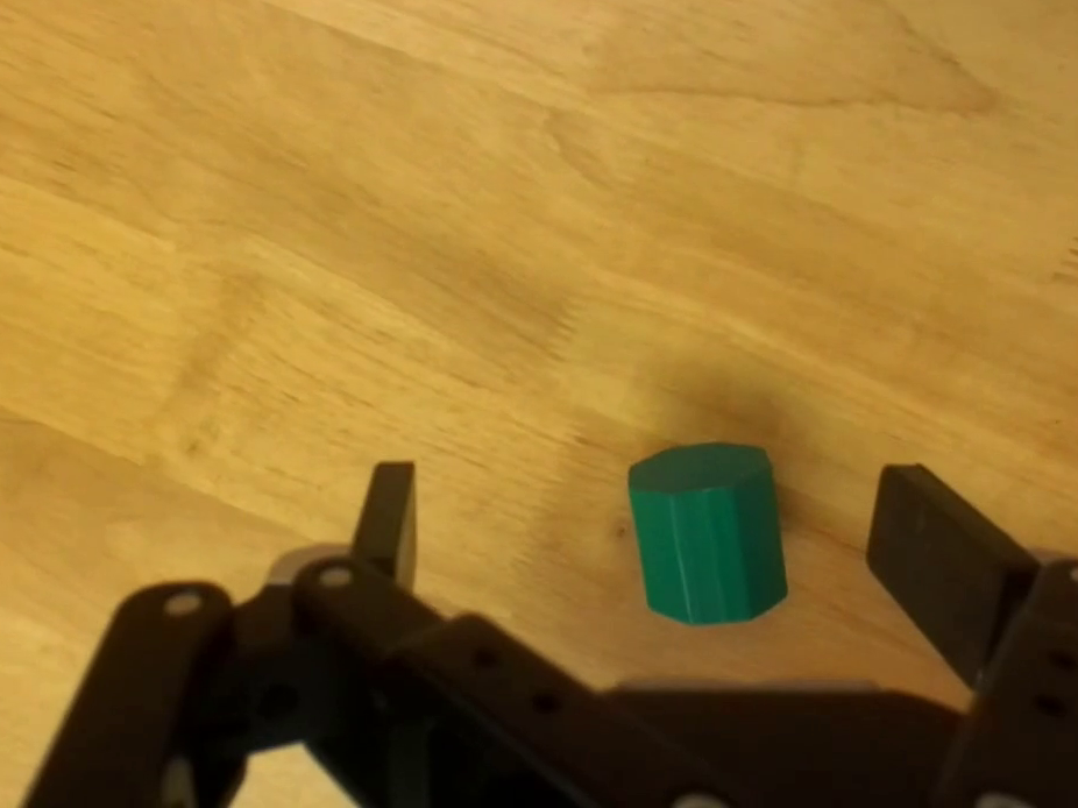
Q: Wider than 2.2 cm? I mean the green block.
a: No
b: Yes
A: b
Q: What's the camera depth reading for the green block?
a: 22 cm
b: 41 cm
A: a
